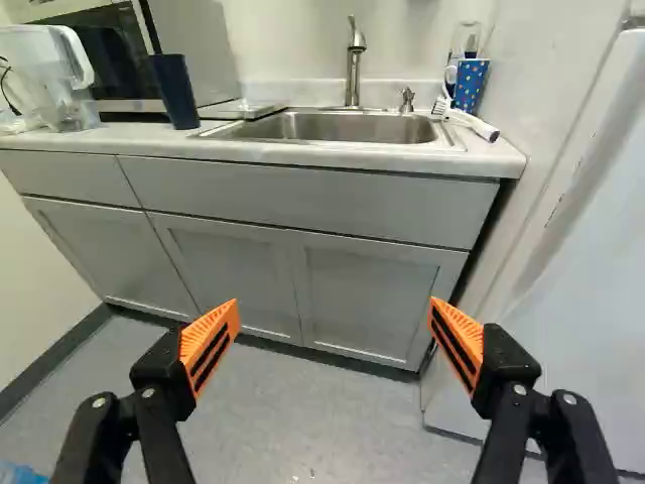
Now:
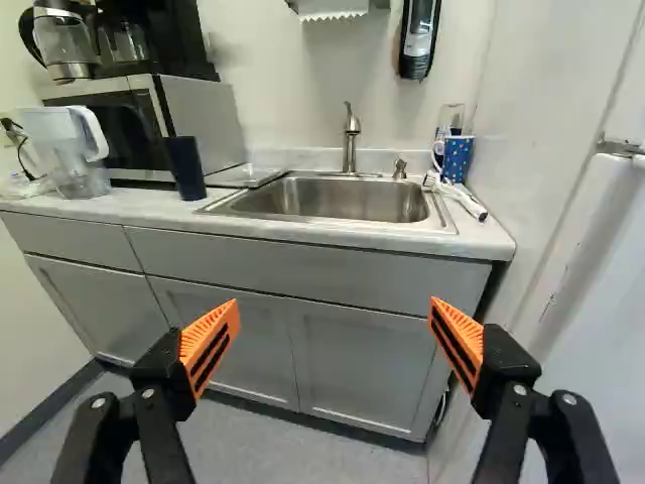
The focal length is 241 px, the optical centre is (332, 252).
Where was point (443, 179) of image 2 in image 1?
[454, 108]
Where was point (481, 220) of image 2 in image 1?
[491, 140]
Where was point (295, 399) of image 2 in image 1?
[298, 334]
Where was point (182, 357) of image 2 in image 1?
on the gripper
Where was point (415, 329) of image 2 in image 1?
[416, 258]
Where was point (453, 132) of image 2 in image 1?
[467, 55]
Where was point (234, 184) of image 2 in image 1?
[229, 116]
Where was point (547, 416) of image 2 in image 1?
on the gripper
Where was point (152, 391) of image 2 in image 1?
on the gripper
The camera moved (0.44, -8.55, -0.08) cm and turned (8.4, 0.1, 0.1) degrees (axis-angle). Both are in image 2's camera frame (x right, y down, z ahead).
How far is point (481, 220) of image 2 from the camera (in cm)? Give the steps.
Same point in image 1: (491, 140)
Lens distortion: small
Without the rotation = (491, 140) rotated by (-8.4, -0.1, -0.1) degrees = (482, 180)
Shift in y = 180 - 220 = -40 px
Pixels from centre = 180 - 252 = -72 px
Depth = (focal length * move down - pixels from centre * move ahead) / shift = (241 * (-8.55) - (-72) * (-0.08)) / (-40) = (-2060.55 - 5.76) / (-40) = -2066.31 / (-40) = 51.7 cm
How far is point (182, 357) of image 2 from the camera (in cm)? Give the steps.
Same point in image 1: it moves with the camera, so can't triangulate
Estimated depth ~ 12.3 cm
